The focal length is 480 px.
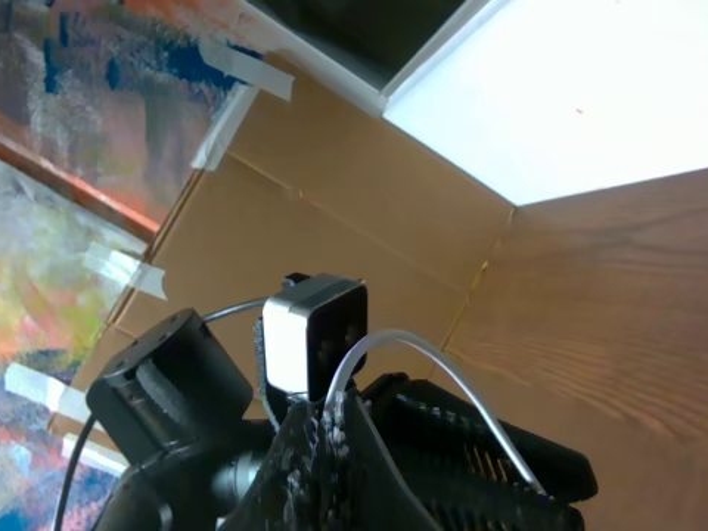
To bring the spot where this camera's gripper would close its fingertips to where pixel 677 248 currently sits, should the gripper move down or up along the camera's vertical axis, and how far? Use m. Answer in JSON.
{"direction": "up", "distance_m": 0.056}

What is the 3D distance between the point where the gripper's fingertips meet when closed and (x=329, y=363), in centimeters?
9.9

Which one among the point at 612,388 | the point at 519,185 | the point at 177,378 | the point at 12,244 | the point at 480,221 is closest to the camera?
the point at 177,378

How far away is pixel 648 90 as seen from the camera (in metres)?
0.58

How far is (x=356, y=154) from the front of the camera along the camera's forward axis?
95.0 cm

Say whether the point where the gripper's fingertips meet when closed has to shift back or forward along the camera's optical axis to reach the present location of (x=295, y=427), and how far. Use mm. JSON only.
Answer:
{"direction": "back", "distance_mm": 18}

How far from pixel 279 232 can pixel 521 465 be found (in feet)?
2.55

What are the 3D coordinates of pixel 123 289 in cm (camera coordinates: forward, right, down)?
(84.2, -42.1, 4.4)

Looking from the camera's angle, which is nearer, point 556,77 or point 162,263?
point 556,77

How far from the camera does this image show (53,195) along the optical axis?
81.3cm

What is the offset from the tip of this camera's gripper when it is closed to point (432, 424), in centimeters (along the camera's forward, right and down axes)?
(10.7, 4.0, 3.1)

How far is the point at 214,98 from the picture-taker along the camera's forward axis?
886mm

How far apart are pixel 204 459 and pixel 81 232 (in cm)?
73.4

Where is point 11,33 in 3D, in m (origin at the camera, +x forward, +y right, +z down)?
(0.795, -0.609, -0.413)

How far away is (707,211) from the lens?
61.9 centimetres

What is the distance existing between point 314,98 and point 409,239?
337mm

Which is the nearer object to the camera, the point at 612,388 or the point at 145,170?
the point at 612,388

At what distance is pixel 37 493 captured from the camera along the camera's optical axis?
0.80 meters

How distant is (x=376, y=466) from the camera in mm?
64

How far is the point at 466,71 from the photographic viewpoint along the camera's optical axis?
710 mm

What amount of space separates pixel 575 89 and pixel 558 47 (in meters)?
0.07

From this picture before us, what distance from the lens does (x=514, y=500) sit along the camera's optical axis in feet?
0.52

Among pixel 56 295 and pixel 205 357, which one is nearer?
pixel 205 357

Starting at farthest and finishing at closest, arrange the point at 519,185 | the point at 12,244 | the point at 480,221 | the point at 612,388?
1. the point at 480,221
2. the point at 519,185
3. the point at 12,244
4. the point at 612,388

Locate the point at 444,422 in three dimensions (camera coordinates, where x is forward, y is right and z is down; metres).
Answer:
(0.199, 0.037, 0.064)

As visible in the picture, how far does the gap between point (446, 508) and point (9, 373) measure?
901 millimetres

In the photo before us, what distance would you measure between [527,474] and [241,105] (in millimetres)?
864
